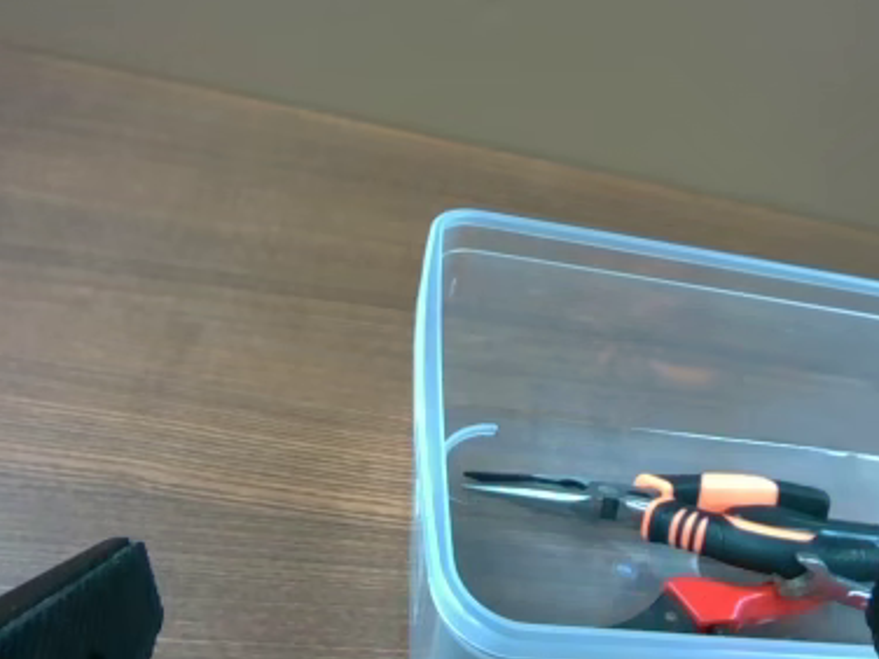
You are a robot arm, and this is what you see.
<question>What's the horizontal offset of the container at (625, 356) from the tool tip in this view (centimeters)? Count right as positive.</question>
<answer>4.7</answer>
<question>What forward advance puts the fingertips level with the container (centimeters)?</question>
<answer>23.0</answer>
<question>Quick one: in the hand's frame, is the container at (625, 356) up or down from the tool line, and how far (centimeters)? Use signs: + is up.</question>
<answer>-10.0</answer>
